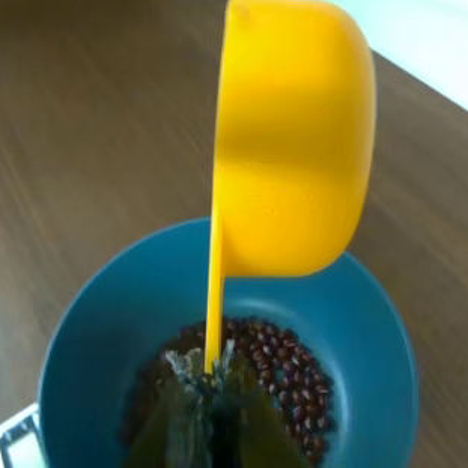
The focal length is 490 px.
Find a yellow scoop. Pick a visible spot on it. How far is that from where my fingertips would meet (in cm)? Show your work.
Where the fingertips would meet: pixel (220, 375), depth ≈ 9.5 cm
Yellow scoop: pixel (297, 85), depth ≈ 9.5 cm
Forward = object depth - fingertip depth = 9.5 - 9.5 = 0.0 cm
Right of the fingertips ≈ 1.5 cm
Down from the fingertips ≈ -5.6 cm
Straight-line distance = sqrt(forward^2 + right^2 + down^2) = sqrt(0.0^2 + 1.5^2 + (-5.6)^2) = 5.8 cm
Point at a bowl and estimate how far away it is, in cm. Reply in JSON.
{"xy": [140, 300], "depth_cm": 28.5}
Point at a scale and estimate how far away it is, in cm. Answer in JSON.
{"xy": [17, 438], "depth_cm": 29.0}
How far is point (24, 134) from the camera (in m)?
0.508
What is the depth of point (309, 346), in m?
0.282
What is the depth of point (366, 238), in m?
0.382
